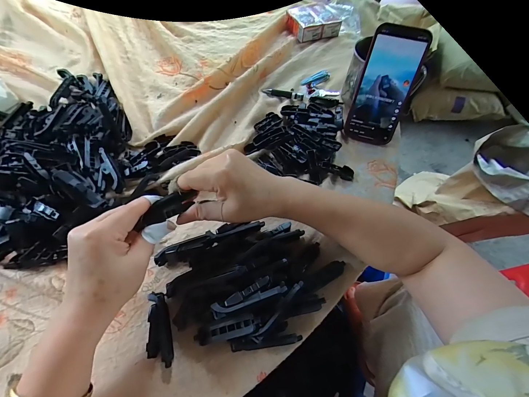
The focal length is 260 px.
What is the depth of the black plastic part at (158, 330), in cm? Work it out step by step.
Edge pixels: (161, 292), (161, 361)
True size across the view ≈ 7.3 cm
Size in the image = 361 - 292 = 69 px
Depth = focal length × true size / size in the image = 260 × 7.3 / 69 = 27.5 cm
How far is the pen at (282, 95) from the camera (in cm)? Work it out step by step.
Edge pixels: (261, 91), (303, 97)
True size across the view ≈ 7.8 cm
Size in the image = √((303 - 261)² + (97 - 91)²) = 42 px
Depth = focal length × true size / size in the image = 260 × 7.8 / 42 = 48.3 cm
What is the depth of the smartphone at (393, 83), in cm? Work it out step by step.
Edge pixels: (408, 26), (361, 141)
True size across the view ≈ 18.6 cm
Size in the image = √((408 - 361)² + (141 - 26)²) = 124 px
Depth = focal length × true size / size in the image = 260 × 18.6 / 124 = 39.0 cm
